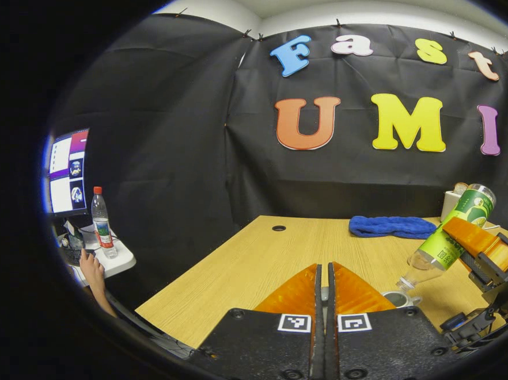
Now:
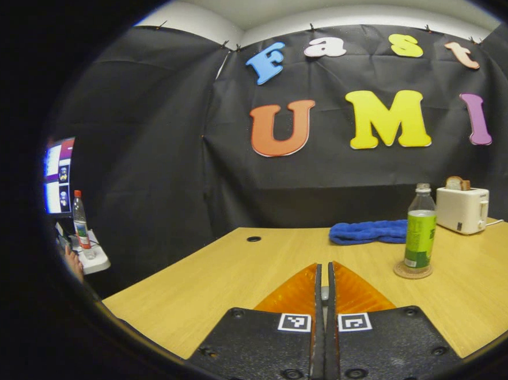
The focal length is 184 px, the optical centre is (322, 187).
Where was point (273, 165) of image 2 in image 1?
[297, 158]
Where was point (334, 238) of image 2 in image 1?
[355, 231]
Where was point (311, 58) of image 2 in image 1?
[338, 55]
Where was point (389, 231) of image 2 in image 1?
[402, 227]
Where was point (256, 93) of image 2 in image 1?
[281, 86]
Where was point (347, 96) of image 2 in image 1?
[373, 97]
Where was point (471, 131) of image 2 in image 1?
[483, 142]
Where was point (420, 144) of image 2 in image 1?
[435, 149]
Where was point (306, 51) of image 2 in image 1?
[333, 47]
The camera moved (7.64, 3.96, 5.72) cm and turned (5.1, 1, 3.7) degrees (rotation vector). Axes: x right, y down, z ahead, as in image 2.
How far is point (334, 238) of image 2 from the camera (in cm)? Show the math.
In image 1: (355, 231)
Lens distortion: too large to triangulate
Depth by eye: about 53.1 cm
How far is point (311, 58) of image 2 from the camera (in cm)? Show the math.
In image 1: (338, 55)
Lens distortion: too large to triangulate
Depth by eye: about 75.3 cm
